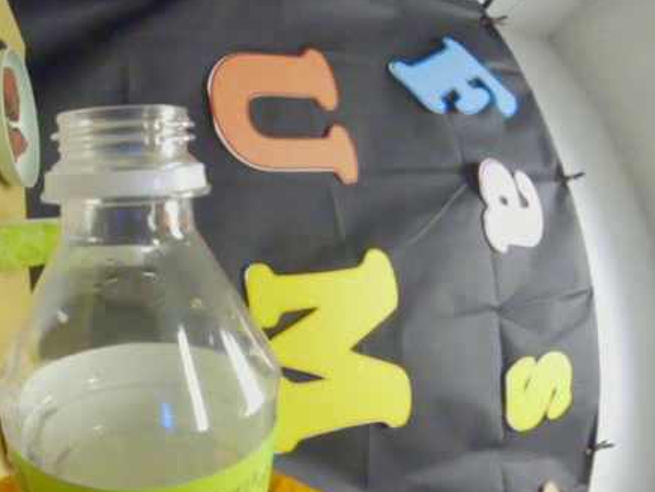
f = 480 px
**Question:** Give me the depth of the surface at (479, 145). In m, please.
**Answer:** Roughly 1.119 metres.

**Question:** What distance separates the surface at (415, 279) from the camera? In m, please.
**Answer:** About 0.935 metres from the camera.

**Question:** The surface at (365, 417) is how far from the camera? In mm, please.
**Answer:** Maybe 827 millimetres.

